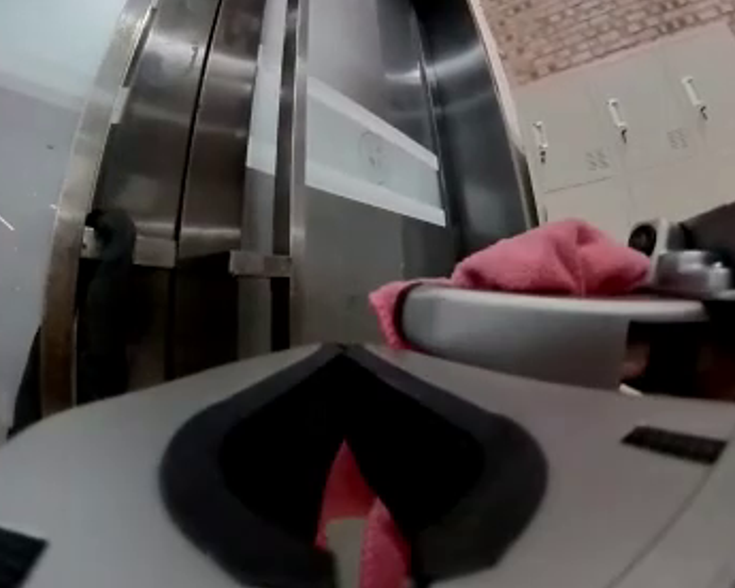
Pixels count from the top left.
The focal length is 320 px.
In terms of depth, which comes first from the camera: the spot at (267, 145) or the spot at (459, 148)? The spot at (267, 145) is in front.
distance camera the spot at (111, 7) The spot at (111, 7) sits about 21.6 centimetres away.
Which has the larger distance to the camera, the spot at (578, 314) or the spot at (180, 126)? The spot at (180, 126) is further away.
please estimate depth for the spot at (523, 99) It's 103.2 centimetres away.
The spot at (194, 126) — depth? 33.2 centimetres, roughly.
